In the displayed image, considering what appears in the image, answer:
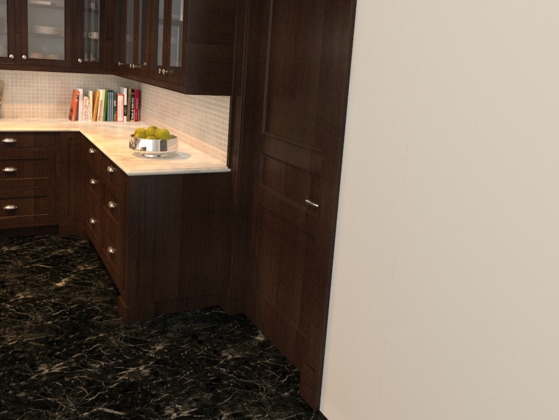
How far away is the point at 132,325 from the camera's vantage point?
3.25m

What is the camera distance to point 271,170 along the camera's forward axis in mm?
3066

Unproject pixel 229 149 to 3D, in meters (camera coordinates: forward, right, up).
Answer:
(3.28, -0.30, 0.37)

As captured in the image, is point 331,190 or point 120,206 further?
point 120,206

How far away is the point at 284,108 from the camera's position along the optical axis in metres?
2.89

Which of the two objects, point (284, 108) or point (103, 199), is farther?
point (103, 199)

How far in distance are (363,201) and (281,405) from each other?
42.5 inches

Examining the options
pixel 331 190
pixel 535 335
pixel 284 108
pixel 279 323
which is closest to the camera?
pixel 535 335

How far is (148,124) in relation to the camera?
4.88 metres

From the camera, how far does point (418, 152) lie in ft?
6.22

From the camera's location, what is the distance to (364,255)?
223 cm

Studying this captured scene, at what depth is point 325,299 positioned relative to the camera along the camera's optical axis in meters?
2.46

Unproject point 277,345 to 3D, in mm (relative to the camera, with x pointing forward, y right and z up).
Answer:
(3117, -12, -747)

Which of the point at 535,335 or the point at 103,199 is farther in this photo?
the point at 103,199

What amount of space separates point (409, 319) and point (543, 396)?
0.54 metres

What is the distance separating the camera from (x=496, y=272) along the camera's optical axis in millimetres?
1655

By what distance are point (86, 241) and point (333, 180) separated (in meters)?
2.88

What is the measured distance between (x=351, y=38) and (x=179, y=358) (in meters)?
1.85

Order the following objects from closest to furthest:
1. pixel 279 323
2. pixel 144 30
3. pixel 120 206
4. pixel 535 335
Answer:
pixel 535 335, pixel 279 323, pixel 120 206, pixel 144 30

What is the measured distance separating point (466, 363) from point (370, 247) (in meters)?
0.57

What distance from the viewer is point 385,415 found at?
2183 millimetres

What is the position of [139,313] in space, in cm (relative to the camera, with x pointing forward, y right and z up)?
(329, -83, -60)

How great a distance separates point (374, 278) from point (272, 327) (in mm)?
1129
